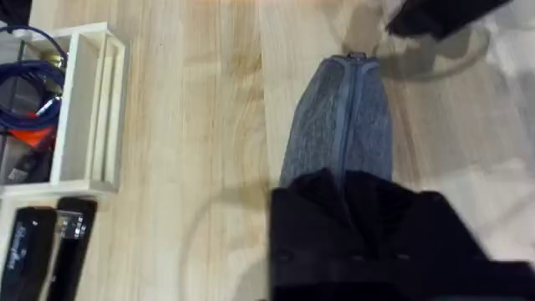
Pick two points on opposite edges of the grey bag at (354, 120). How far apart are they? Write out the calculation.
Actual size ≈ 6.8 cm
Opposite edges: (293, 120), (390, 120)
Size in the image = 390 - 293 = 97 px
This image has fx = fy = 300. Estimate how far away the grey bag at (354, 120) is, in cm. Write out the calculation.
Depth = focal length × actual size / size in the image = 300 × 6.8 / 97 = 21.0 cm
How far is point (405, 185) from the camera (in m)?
0.273
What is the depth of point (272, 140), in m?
0.306
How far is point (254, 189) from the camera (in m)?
0.297
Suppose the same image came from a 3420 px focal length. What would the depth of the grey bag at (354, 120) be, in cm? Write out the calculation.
Depth = focal length × actual size / size in the image = 3420 × 6.8 / 97 = 239.8 cm
